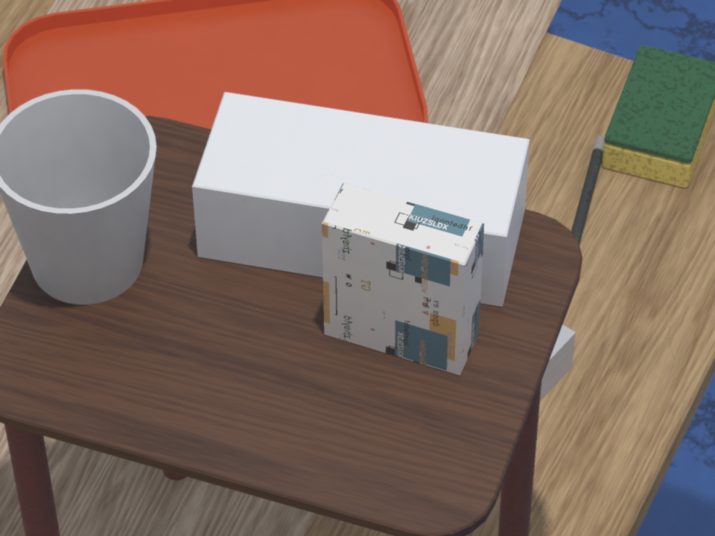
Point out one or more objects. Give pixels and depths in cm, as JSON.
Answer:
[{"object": "pen", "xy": [588, 188], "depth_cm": 168.9}, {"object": "box", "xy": [401, 278], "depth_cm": 119.7}]

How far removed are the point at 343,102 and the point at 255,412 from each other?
0.551 meters

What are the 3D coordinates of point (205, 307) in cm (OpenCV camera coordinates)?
(-7.4, 1.9, 126.4)

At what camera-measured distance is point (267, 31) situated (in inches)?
70.33

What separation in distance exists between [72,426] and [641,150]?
0.583 meters

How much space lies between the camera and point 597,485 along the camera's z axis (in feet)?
5.082

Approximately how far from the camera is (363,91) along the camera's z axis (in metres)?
1.750

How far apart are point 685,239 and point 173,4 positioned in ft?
1.294

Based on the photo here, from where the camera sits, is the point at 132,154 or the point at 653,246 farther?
the point at 653,246

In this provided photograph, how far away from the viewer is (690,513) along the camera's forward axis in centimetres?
250.3

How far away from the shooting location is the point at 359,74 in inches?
69.28

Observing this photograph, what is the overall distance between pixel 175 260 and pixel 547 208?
459mm

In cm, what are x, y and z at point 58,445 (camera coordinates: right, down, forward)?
(-18.1, 10.7, 156.8)

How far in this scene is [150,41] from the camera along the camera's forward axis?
5.843ft

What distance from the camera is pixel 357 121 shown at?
1.268 m

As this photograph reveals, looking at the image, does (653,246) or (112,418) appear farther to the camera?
(653,246)

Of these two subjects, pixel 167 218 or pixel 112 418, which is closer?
pixel 112 418

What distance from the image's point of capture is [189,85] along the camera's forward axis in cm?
175.4
